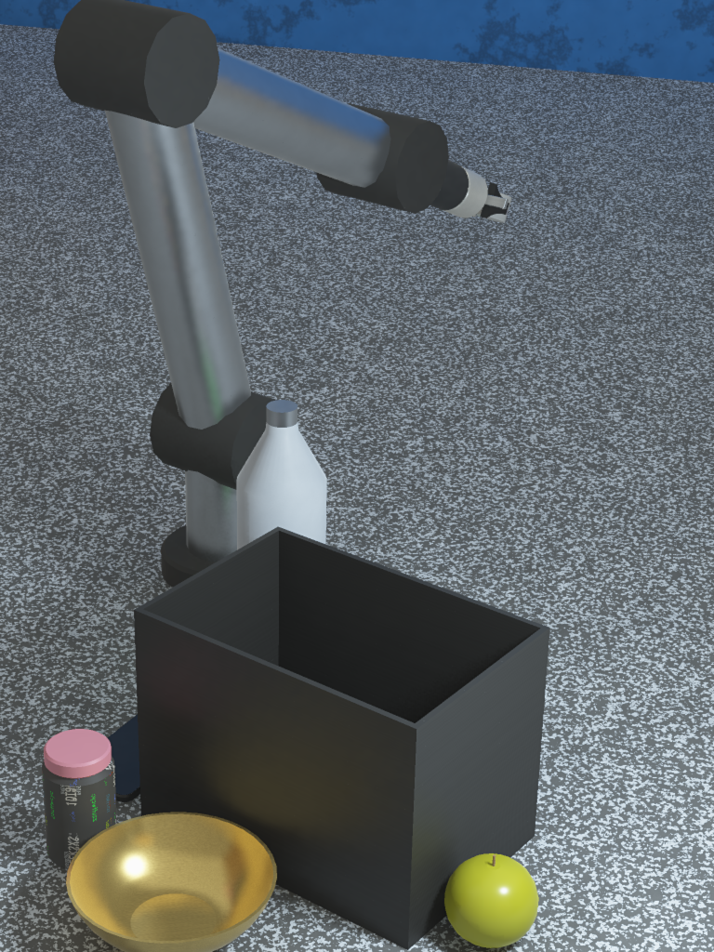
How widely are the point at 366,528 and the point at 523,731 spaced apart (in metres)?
0.651

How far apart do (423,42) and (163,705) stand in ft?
9.503

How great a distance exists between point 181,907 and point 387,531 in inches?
28.77

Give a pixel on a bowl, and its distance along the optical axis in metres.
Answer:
(171,882), 1.681 metres

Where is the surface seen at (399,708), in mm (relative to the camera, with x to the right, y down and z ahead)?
(39, 217, 1802)

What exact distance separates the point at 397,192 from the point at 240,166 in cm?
144.2

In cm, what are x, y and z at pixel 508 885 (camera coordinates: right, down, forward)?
(12.4, 33.7, 159.0)

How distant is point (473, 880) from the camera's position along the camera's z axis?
159.4cm

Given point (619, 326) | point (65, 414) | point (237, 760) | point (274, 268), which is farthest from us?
point (274, 268)

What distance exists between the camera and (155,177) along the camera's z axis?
6.152 ft

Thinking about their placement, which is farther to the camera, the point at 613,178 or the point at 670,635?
the point at 613,178

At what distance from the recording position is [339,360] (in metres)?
2.761

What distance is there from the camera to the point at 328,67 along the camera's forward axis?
4261 mm

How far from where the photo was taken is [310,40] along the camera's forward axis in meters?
4.393

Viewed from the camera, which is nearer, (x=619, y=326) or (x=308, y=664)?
(x=308, y=664)

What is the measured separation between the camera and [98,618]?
209.6cm

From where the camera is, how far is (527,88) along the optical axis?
4130mm

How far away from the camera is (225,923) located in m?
1.635
